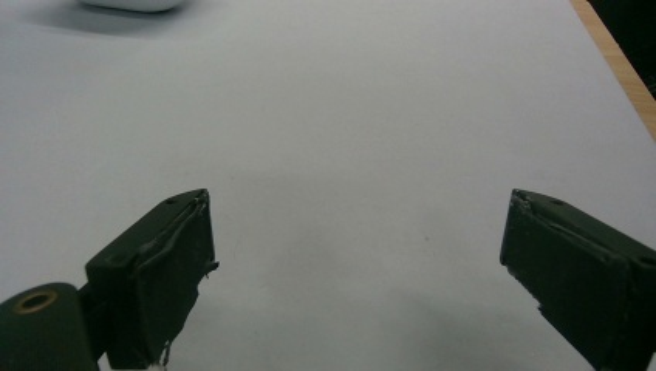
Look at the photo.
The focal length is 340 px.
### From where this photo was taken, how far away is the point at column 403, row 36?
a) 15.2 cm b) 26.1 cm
b)

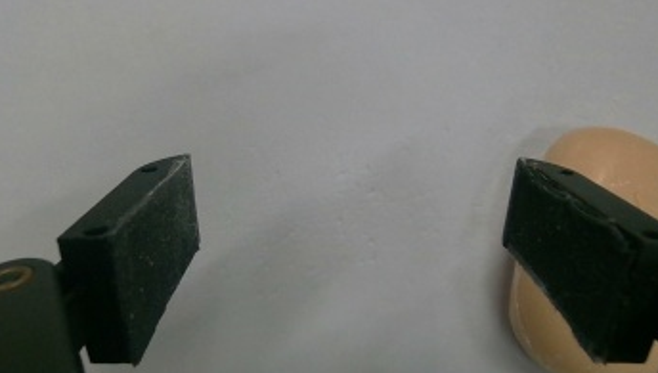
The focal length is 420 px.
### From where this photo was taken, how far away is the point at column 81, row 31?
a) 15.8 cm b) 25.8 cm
a)

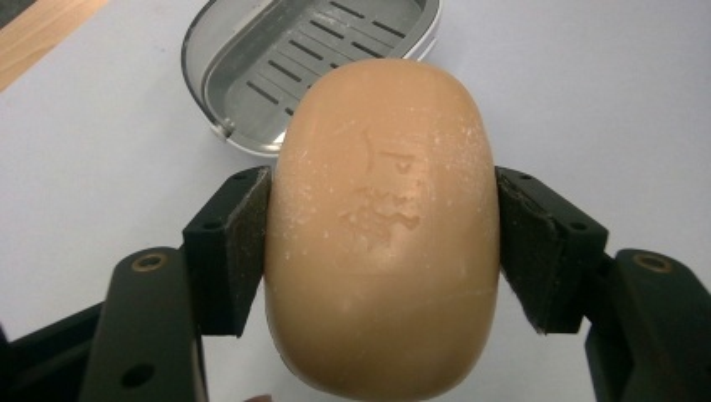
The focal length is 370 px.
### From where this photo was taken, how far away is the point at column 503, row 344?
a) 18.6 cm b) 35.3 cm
a)

